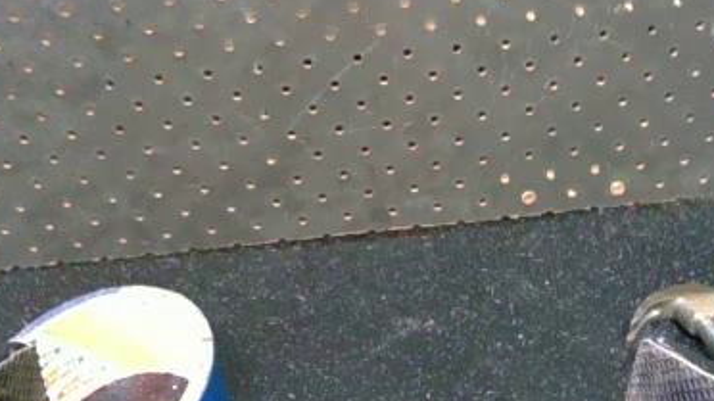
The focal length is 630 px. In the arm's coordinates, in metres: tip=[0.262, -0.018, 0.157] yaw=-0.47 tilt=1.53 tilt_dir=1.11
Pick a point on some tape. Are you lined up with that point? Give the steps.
Tape: pixel (121, 382)
Where the gripper would land if lowered straight down: below the picture
Error right in the picture: about -0.111 m
Error up in the picture: about 0.115 m
Picture right, in the arm's axes = (cos(yaw), sin(yaw)) = (cos(-0.47), sin(-0.47)) = (0.892, -0.453)
Picture up, in the arm's axes = (-sin(yaw), cos(yaw)) = (0.453, 0.892)
Move = error right * picture right + error up * picture up = -0.111 * (0.892, -0.453) + 0.115 * (0.453, 0.892) = (-0.047, 0.153) m
Goal = tip + move = (0.262, -0.018) + (-0.047, 0.153) = (0.215, 0.135) m
Distance to move = sqrt((-0.047)^2 + 0.153^2) = 0.160 m
Lined up (within 0.02 m)? 0.160 >= 0.02, so no
